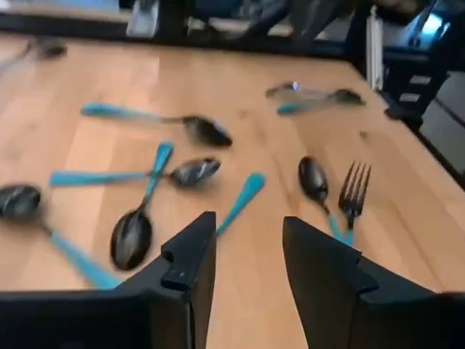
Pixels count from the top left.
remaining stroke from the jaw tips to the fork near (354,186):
23.9 cm.
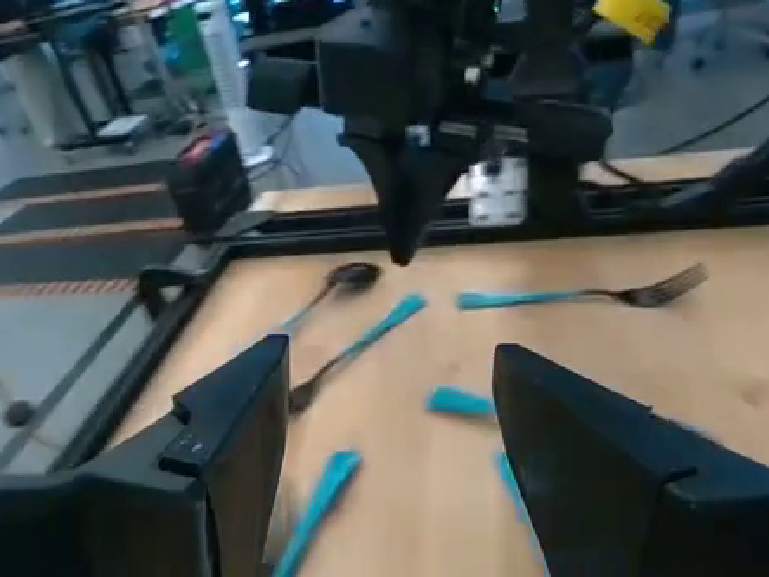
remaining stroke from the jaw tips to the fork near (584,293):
35.4 cm.
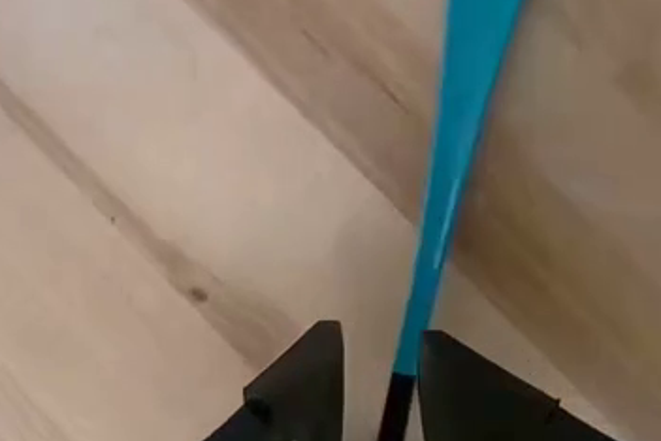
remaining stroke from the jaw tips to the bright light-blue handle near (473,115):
2.3 cm.
